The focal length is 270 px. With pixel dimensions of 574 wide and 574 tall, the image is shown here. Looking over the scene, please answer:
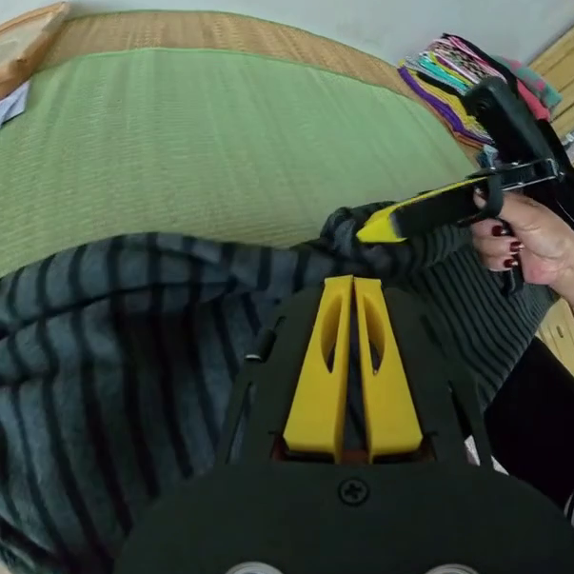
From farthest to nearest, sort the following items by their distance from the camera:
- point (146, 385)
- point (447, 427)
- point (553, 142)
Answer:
point (553, 142), point (146, 385), point (447, 427)

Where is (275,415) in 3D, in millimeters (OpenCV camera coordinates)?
(-4, 35, 70)

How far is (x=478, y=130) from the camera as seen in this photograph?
2.040 ft

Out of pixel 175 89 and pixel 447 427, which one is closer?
pixel 447 427

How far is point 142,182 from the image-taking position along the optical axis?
0.797ft

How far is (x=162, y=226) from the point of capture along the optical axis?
23.4cm

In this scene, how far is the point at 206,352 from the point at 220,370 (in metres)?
0.015

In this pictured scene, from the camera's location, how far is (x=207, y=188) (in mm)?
266

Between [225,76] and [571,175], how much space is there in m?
0.844

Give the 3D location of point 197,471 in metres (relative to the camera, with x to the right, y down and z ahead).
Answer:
(-0.060, 0.108, 0.138)

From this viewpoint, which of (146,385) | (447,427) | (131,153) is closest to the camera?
(447,427)

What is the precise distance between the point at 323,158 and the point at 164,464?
0.376m

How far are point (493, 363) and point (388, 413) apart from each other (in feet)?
0.967

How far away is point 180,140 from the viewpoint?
27.8 cm

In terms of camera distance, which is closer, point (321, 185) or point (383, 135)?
point (321, 185)

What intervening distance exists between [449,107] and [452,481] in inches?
37.38

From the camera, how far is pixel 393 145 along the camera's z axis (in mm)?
450

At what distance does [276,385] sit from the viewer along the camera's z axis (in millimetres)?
78

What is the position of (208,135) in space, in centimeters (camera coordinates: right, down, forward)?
(-10.2, -17.8, 29.4)

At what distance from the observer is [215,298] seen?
18.7 cm

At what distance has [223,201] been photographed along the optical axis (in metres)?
0.266

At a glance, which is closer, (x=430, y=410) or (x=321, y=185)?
(x=430, y=410)

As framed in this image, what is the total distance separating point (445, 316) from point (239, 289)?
0.230 meters
